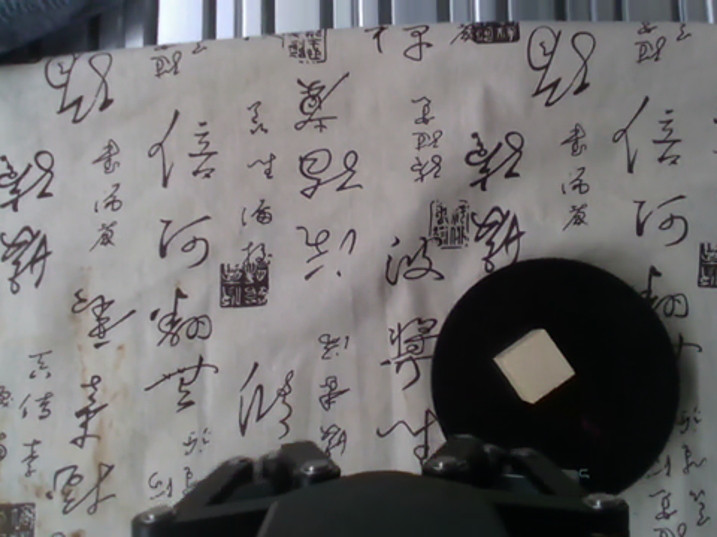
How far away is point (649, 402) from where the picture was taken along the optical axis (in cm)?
39.9

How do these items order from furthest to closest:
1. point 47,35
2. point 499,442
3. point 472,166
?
point 47,35 > point 472,166 > point 499,442

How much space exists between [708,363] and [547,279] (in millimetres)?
117

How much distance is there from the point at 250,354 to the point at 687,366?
27.6 cm

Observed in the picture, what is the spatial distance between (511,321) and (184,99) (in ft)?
0.832

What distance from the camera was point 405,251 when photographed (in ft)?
1.410

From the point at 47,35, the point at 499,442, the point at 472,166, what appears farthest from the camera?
the point at 47,35

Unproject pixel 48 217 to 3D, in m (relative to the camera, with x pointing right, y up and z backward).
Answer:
(-0.200, 0.033, -0.450)

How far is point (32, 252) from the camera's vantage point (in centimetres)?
44.7

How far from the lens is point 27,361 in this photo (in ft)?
1.441

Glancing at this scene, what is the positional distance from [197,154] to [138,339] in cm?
12.5

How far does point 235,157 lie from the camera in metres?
0.446

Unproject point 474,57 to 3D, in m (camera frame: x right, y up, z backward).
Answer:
(0.075, 0.136, -0.430)

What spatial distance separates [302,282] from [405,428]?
0.370 ft

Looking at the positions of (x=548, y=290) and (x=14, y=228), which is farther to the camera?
(x=14, y=228)

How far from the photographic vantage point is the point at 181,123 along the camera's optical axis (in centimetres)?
44.9

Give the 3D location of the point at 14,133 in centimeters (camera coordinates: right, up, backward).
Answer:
(-22.4, 8.8, -45.3)

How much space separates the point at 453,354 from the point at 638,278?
0.431 feet

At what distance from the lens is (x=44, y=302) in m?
0.443

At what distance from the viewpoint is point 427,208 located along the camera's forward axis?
0.429 m

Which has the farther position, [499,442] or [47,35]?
[47,35]

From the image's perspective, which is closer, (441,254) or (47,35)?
(441,254)

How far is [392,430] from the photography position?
1.384ft
